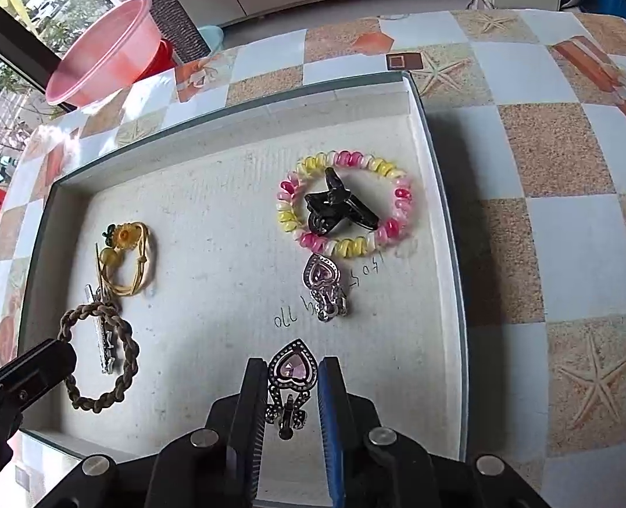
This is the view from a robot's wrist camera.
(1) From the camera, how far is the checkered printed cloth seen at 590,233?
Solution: 148 mm.
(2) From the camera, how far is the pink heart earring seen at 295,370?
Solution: 124 mm.
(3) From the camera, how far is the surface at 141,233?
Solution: 221 mm.
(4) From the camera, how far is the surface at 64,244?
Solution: 247 mm.
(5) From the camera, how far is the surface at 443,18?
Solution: 230 mm.
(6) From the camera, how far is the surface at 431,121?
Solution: 199 mm.
